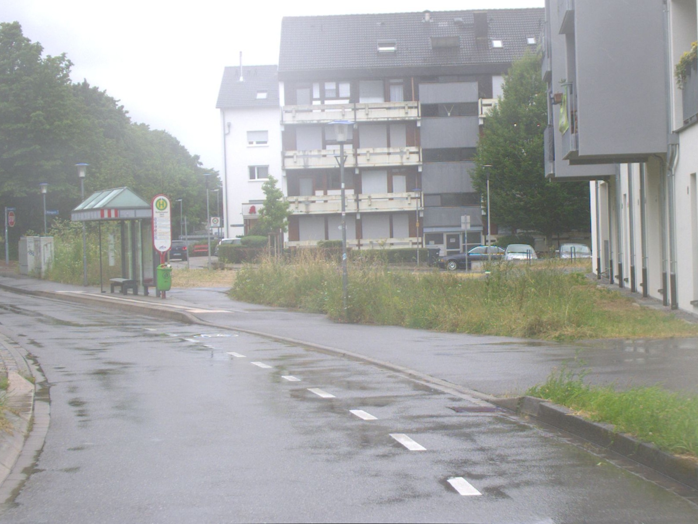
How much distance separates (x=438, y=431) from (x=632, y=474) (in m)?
1.86

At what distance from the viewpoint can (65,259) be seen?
2325 inches

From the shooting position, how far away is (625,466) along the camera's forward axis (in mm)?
10373

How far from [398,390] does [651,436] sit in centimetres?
581

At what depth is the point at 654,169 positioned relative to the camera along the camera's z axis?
35.3 metres

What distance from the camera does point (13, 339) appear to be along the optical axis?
85.0ft

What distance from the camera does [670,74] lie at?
100 feet

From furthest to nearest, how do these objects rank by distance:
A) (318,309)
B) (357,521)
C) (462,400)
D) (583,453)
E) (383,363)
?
(318,309), (383,363), (462,400), (583,453), (357,521)

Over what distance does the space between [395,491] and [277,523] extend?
1.25m

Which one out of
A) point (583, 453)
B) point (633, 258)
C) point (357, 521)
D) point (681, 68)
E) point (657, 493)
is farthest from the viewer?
point (633, 258)

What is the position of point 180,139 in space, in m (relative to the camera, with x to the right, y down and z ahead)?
(-6.00, -4.35, 53.31)

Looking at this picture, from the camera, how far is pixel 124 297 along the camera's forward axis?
4224 cm

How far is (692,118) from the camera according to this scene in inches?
1158

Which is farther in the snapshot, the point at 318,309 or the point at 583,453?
the point at 318,309

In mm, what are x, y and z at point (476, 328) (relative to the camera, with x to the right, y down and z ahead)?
(2239, 1161, 26299)

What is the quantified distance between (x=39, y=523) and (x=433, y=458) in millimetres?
3141

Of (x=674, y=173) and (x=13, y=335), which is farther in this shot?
(x=674, y=173)

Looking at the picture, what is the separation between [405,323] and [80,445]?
1829 cm

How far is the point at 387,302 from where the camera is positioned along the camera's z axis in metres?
31.1

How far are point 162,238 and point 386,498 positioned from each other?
1368 inches

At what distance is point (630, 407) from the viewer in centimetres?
1142

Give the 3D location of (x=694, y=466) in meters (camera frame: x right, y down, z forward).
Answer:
(2.17, 1.27, 9.38)

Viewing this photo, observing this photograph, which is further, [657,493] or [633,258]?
[633,258]
